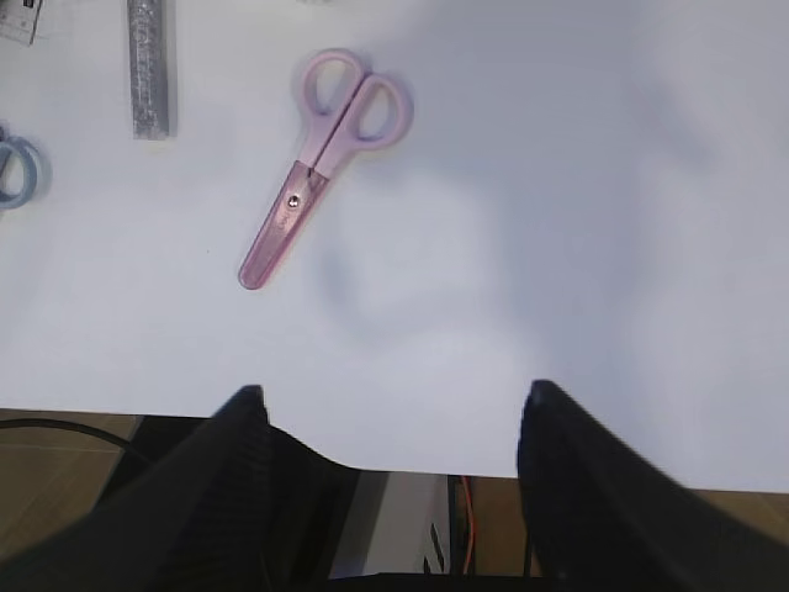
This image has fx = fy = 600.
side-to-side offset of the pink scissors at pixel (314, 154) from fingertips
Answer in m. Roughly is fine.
Roughly 0.03 m left.
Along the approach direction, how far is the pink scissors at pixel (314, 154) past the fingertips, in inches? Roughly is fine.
Still 7 in.
